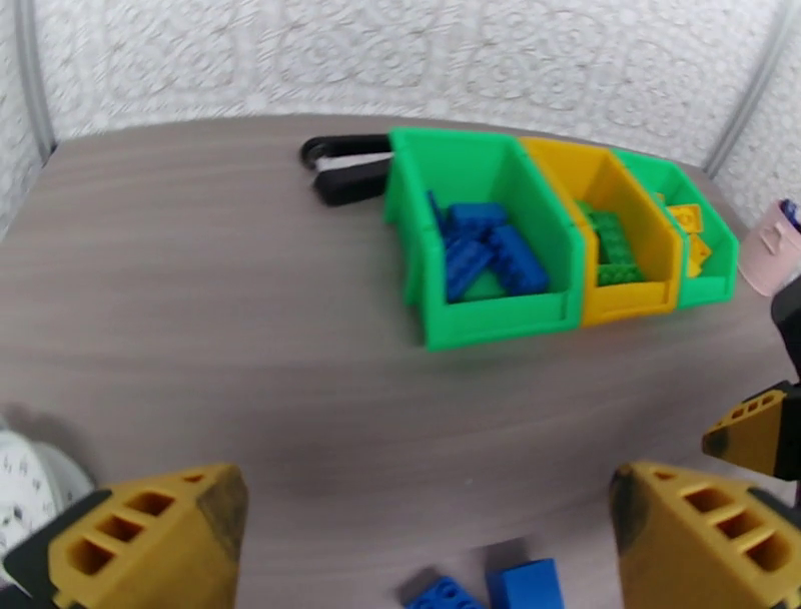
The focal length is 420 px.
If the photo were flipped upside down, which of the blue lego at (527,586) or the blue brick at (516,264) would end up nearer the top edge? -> the blue lego
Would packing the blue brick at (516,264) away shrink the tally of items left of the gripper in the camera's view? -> no
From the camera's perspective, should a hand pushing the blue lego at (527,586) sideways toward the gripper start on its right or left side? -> right
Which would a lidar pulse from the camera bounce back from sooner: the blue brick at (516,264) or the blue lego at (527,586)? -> the blue lego
